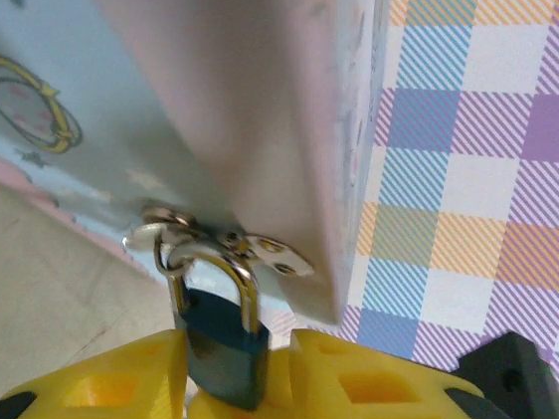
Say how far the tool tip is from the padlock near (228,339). 0.8 centimeters
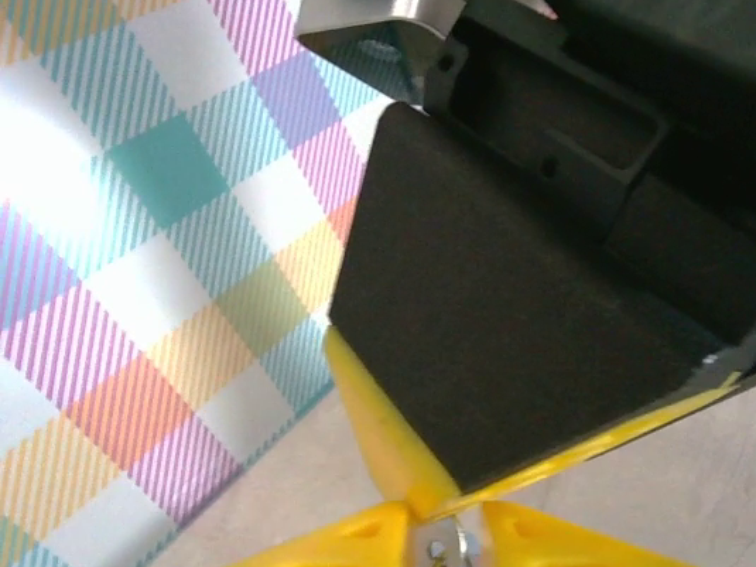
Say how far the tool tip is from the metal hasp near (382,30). 10.2 centimeters
